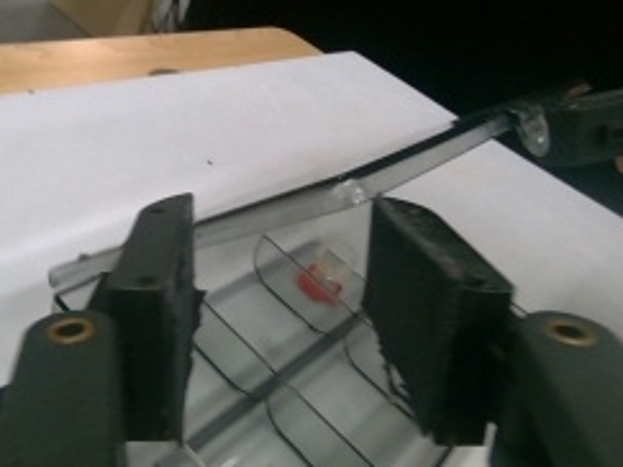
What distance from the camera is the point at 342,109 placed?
50.0 cm

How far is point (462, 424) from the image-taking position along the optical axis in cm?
8.2

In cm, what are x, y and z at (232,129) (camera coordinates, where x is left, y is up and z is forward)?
(5.9, 7.6, 40.2)

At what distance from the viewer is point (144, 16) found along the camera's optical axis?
175.8 cm

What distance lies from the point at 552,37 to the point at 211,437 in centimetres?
101.6

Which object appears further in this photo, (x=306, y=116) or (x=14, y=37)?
(x=14, y=37)

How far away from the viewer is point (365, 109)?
20.43 inches

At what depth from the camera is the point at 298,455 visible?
0.22m

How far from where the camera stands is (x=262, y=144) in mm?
402

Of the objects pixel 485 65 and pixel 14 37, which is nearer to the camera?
pixel 485 65

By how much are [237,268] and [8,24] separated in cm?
198.0

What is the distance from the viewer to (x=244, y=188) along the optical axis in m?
0.35

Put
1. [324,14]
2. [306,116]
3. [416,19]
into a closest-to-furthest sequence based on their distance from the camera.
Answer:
[306,116] → [416,19] → [324,14]

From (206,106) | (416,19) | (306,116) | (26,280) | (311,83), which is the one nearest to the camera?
(26,280)

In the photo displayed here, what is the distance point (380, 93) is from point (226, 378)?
39.7 centimetres

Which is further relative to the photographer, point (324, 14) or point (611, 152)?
point (324, 14)

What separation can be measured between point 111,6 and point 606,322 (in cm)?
189.8

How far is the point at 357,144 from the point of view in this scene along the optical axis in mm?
460

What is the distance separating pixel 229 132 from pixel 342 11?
0.97 meters

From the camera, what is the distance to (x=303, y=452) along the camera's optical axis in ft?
0.73

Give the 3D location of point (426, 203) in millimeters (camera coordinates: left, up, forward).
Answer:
(-83, 22, 429)

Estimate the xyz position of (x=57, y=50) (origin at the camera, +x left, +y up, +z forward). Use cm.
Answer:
(21.0, 15.2, 43.4)

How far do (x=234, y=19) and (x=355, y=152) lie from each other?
1155 mm
